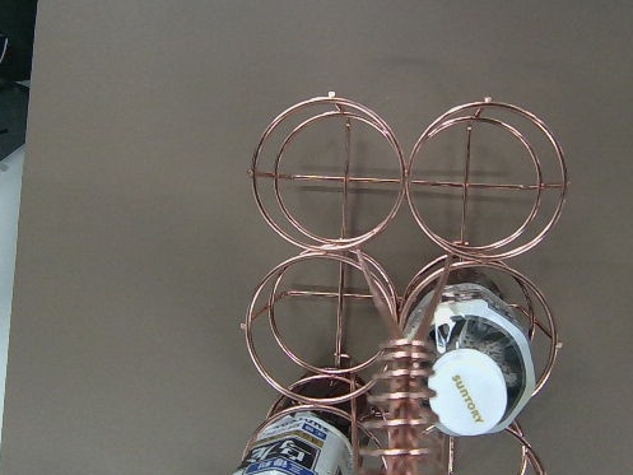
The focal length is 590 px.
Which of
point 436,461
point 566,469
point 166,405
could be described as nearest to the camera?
point 436,461

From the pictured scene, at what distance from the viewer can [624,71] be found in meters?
0.42

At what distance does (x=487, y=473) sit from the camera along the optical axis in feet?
1.44

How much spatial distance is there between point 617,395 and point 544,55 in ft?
0.84

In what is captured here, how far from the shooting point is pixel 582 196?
42.7 centimetres

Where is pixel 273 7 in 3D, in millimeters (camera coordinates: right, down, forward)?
(-34, -179, 457)

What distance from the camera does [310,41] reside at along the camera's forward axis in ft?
1.49

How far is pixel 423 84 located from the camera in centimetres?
44.2

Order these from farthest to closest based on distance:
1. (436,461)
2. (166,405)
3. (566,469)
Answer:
(166,405)
(566,469)
(436,461)

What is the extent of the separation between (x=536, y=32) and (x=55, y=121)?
38.1 centimetres

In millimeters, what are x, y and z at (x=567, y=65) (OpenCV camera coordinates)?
(187, -128, 428)

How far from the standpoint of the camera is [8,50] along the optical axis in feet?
1.72

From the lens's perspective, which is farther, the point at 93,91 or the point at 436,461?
the point at 93,91

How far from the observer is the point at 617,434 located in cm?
42.5

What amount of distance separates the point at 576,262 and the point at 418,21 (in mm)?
217

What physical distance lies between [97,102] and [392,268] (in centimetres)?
26.7

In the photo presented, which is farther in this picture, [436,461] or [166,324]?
[166,324]

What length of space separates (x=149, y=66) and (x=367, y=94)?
17.4 centimetres

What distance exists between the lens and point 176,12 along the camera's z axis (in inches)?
18.41

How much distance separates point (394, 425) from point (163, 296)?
268 millimetres

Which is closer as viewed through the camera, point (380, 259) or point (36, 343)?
point (380, 259)

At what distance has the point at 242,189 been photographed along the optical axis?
0.46 m

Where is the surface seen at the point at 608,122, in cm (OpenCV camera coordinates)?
(21.5, -8.5, 42.4)
